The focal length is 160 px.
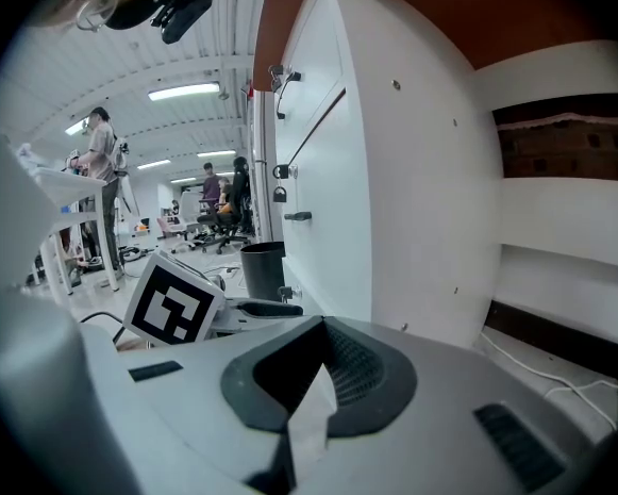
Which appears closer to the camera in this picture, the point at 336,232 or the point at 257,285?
the point at 336,232

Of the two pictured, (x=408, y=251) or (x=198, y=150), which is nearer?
(x=408, y=251)

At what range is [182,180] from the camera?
12.142 ft

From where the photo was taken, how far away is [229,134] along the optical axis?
3.644 meters

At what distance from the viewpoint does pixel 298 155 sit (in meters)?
0.199

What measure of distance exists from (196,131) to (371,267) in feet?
18.351

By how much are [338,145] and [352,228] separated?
0.067 m

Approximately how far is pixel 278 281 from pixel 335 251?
501mm

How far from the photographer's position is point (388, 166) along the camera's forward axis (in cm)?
7.8

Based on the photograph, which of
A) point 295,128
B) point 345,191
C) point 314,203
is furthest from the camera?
point 295,128

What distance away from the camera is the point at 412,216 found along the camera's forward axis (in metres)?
0.089

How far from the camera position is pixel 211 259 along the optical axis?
61.09 inches

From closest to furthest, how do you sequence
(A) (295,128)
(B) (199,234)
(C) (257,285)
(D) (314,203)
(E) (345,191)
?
(E) (345,191) → (D) (314,203) → (A) (295,128) → (C) (257,285) → (B) (199,234)

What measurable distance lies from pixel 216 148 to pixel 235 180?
300.0cm

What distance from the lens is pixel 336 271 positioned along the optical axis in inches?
5.54

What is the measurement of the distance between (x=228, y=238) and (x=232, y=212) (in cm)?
39.6

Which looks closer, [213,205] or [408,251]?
[408,251]

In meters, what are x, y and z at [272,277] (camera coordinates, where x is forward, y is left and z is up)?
(0.598, 0.138, -0.113)

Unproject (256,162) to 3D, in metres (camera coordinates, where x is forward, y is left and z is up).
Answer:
(0.835, 0.307, 0.486)

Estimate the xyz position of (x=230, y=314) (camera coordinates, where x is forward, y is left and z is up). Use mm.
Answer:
(157, 85, -72)

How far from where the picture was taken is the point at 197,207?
2.141 meters

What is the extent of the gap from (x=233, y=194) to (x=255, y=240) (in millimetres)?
700

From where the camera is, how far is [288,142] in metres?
0.233
